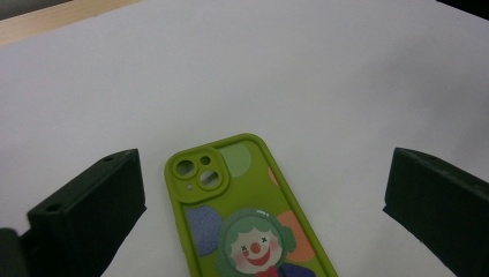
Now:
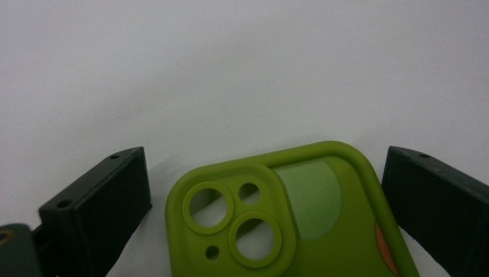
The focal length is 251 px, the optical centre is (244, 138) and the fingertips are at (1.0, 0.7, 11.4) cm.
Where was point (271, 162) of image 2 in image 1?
[216, 145]
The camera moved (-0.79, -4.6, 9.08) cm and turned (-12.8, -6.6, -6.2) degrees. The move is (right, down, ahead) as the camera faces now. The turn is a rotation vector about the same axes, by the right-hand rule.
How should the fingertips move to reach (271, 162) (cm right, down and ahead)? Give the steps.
In image 1: (216, 145)
Lens distortion: small
With the camera's turn undone = (216, 145) rotated by (12.8, 6.6, 6.2) degrees = (247, 87)
Disparity in y = 87 − 162 = -75 px
Pixels from centre = 87 − 138 = -51 px
Depth = (focal length × move down − pixels from centre × move ahead) ÷ disparity = (251 × (-4.6) − (-51) × 9.08) ÷ (-75) = (-1154.6 − (-463.08)) ÷ (-75) = -691.52 ÷ (-75) = 9.2 cm
Right of the camera = (x − centre x) × depth ÷ focal length = (271 − 244) × 9.2 ÷ 251 = 1.0 cm
Down from the camera = (y − centre y) × depth ÷ focal length = (162 − 138) × 9.2 ÷ 251 = 0.9 cm
Offset = (right, down, depth) − fingertips = (1.0, 0.9, 9.2) − (1.0, 0.7, 11.4) = (0.0, 0.2, -2.2) cm
Between the fingers? yes
